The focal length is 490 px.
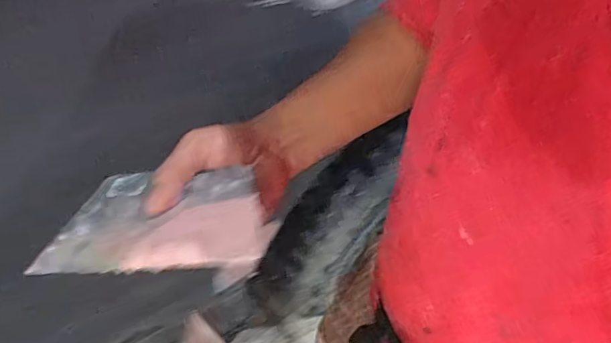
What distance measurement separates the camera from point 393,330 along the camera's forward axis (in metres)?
0.435

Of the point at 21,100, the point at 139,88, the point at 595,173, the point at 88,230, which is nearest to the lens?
the point at 595,173

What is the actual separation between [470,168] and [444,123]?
0.113 ft

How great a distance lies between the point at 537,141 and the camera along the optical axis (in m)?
0.245

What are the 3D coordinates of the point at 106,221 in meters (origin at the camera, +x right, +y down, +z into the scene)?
(-0.137, 0.034, 0.335)

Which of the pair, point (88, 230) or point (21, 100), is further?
point (21, 100)

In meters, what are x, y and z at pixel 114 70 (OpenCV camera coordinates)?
(-0.180, -0.095, 0.458)

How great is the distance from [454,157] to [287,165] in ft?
0.501

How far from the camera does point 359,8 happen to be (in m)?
0.580

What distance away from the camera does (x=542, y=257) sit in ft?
0.839

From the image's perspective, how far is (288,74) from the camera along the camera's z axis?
55.1cm

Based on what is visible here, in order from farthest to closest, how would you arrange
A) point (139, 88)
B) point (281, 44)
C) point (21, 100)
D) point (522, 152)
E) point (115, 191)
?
1. point (281, 44)
2. point (139, 88)
3. point (21, 100)
4. point (115, 191)
5. point (522, 152)

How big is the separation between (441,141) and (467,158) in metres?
0.028

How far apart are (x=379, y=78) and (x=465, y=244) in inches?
7.18

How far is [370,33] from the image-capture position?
0.457m

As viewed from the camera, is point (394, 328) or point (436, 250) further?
point (394, 328)

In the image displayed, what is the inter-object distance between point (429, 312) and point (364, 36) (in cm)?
25.2

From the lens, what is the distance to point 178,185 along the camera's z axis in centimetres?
34.5

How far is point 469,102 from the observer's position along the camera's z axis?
28.5 centimetres

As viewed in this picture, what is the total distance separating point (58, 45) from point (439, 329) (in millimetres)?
395

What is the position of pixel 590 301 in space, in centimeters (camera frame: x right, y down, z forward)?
(13.7, 6.3, 23.4)

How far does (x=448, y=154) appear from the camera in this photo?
1.036 feet

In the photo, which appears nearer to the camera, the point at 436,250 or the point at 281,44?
the point at 436,250
